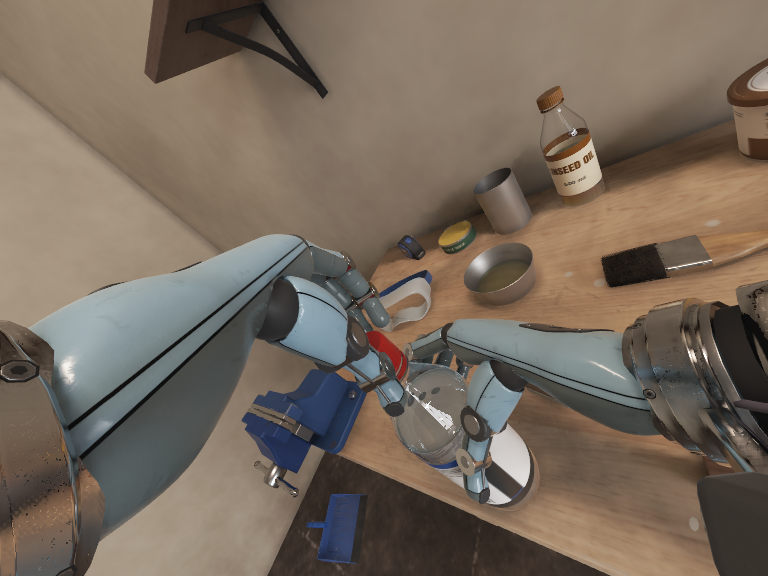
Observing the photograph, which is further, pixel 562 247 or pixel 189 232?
pixel 189 232

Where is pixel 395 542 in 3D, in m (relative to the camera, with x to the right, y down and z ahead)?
(0.048, 1.057, 1.139)

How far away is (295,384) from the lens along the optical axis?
167.3 centimetres

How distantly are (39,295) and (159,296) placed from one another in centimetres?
159.1

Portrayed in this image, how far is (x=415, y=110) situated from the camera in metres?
0.598

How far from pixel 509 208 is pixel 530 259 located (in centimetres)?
13.9

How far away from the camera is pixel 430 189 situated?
2.388ft

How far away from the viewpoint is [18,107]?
1.081 meters

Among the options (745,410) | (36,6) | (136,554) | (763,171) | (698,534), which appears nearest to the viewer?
(745,410)

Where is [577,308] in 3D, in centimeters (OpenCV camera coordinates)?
(26.9, 2.8, 38.1)

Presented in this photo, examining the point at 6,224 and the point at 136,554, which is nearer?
the point at 6,224

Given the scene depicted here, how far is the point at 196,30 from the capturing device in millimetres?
472

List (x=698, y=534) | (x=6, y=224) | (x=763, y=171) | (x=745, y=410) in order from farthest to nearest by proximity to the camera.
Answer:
(x=6, y=224)
(x=763, y=171)
(x=698, y=534)
(x=745, y=410)

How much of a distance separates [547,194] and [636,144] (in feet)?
0.504

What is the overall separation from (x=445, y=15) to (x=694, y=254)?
0.519 metres

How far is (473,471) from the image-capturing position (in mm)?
193

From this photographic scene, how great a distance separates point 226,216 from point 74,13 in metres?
0.650

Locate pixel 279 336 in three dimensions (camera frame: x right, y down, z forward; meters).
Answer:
(-0.040, 0.019, 0.105)

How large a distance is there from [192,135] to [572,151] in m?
1.096

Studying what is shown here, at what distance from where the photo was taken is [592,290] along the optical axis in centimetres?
38.5

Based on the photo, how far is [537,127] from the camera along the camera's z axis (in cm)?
53.7

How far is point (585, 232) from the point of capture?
462 mm
